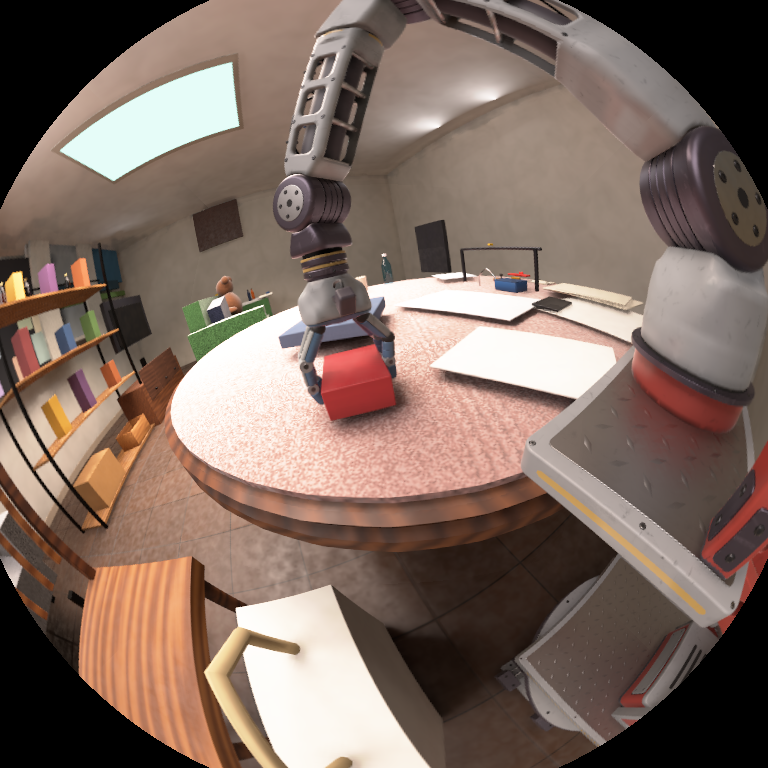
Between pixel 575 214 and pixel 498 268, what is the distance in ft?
4.810

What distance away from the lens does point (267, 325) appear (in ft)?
3.848

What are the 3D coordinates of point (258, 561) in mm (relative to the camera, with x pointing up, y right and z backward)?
(-766, -542, -816)

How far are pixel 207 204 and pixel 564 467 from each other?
18.916ft

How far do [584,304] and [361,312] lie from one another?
804mm

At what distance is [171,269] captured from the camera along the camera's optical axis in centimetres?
347.1

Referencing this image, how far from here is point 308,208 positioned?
22.2 cm

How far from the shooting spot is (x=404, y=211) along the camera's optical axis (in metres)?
4.553

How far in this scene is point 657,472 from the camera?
9.0 centimetres

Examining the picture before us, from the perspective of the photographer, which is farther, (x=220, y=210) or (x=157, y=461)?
(x=220, y=210)

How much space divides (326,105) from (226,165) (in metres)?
4.061

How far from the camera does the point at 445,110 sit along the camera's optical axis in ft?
5.953

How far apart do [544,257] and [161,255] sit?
21.479 feet

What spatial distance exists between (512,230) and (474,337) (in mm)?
3217

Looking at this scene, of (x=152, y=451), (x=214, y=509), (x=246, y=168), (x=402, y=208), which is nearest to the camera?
(x=214, y=509)

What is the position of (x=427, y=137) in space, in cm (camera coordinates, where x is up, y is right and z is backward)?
(394.3, 69.6, -265.9)

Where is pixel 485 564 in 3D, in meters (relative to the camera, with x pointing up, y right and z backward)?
(-0.651, 0.366, -0.704)

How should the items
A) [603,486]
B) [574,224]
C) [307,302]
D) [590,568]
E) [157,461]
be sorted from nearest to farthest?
1. [603,486]
2. [307,302]
3. [590,568]
4. [157,461]
5. [574,224]

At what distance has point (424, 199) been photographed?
3.831 m

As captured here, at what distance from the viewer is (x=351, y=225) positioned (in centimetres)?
469.2

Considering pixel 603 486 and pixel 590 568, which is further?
pixel 590 568

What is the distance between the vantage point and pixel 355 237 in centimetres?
483.8
